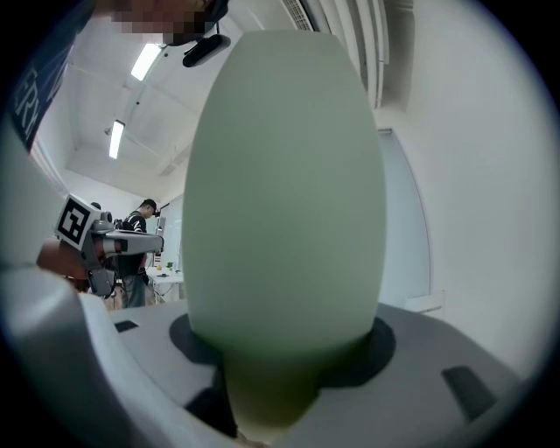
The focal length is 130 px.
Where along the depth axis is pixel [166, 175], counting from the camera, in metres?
I'd say 3.238 metres.

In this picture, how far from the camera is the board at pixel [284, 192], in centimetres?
About 4.5 centimetres from the camera.

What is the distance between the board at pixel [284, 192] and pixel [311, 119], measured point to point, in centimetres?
Straight line: 3.3 centimetres.

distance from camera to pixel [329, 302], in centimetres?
About 4.6 centimetres from the camera.

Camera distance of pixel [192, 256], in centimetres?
About 4.5 centimetres.

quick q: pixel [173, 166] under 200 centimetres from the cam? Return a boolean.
false

